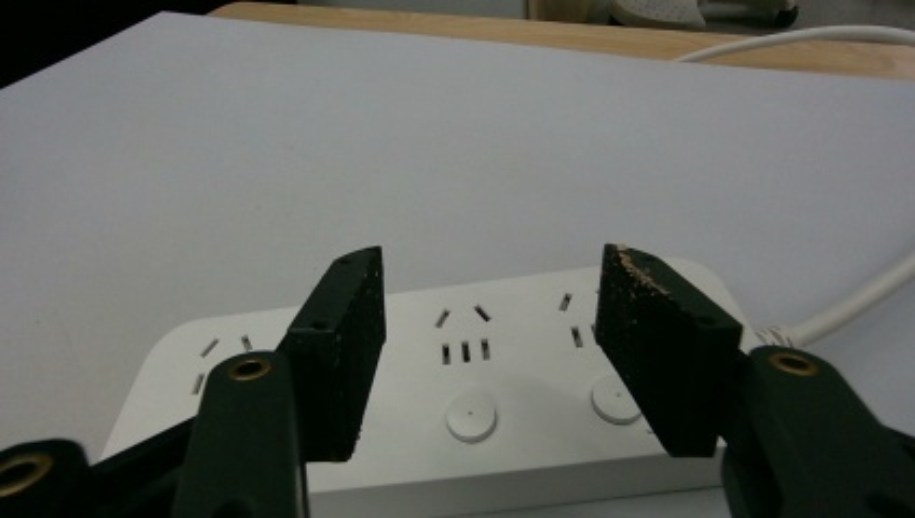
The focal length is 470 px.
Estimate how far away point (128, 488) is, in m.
0.062
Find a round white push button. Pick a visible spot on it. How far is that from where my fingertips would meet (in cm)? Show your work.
Where the fingertips would meet: at (493, 286), depth: about 11.2 cm
Round white push button: at (471, 417), depth: about 13.3 cm
Forward = object depth - fingertip depth = 13.3 - 11.2 = 2.1 cm
Right of the fingertips: about -0.5 cm
Down from the fingertips: about 3.8 cm
Total distance = sqrt(forward^2 + right^2 + down^2) = sqrt(2.1^2 + (-0.5)^2 + 3.8^2) = 4.4 cm
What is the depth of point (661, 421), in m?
0.079
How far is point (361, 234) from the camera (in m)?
0.240
